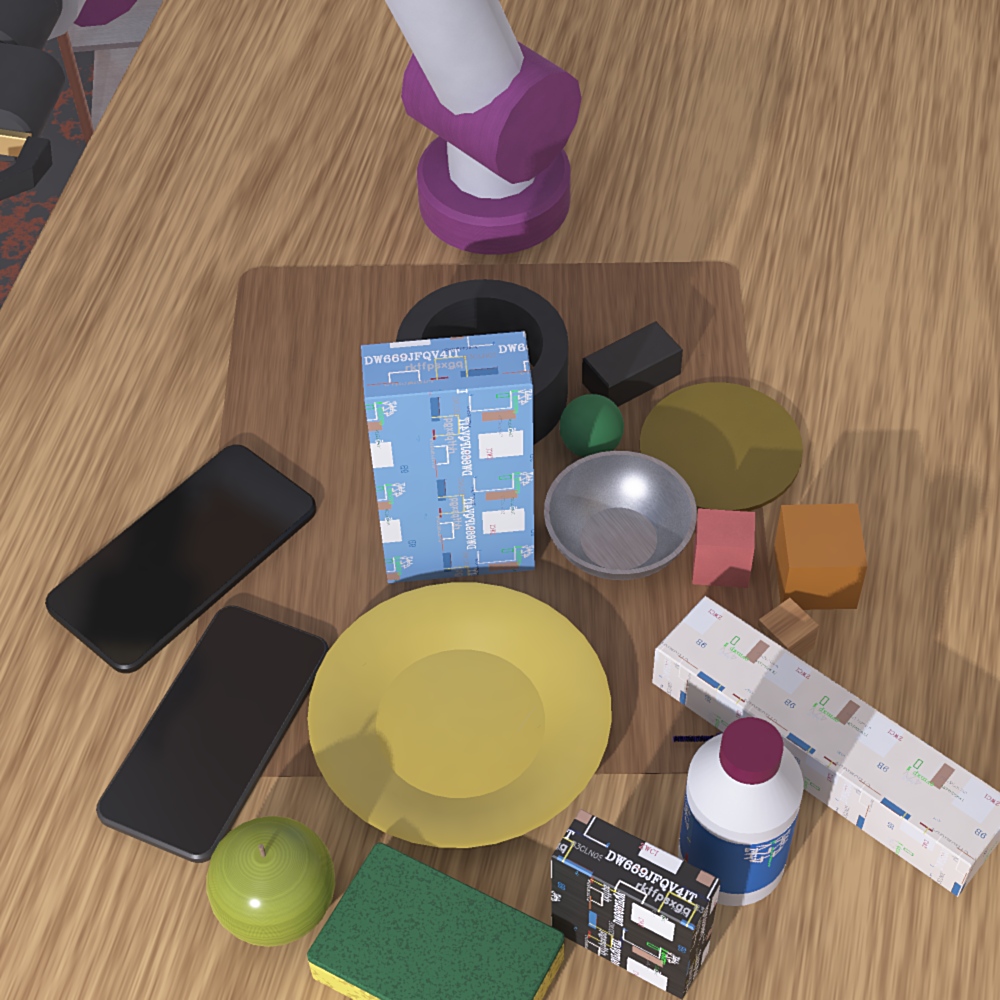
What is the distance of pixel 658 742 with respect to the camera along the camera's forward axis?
1.02 meters

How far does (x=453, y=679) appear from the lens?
1.04 metres

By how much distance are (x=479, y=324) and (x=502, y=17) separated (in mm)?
192

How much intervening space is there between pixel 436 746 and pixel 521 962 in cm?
14.5

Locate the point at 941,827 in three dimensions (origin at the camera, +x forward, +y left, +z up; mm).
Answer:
(942, -228, -169)

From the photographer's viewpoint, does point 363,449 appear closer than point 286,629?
No

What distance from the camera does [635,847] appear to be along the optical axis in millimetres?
884

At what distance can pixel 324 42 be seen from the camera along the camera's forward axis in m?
1.38

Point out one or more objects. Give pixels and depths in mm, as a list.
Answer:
- bottle [741,810]: 887 mm
- cube [790,628]: 1032 mm

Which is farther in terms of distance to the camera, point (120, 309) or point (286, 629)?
point (120, 309)

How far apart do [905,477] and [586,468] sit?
0.20 meters

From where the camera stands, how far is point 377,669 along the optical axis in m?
1.04

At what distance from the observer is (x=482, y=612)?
3.463 ft

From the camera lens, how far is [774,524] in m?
1.10

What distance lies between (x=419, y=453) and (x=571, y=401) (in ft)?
0.55

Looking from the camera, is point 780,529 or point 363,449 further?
point 363,449

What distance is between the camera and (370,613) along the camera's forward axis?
1050 millimetres

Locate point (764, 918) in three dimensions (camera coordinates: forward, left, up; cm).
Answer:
(95.6, -13.8, -21.9)
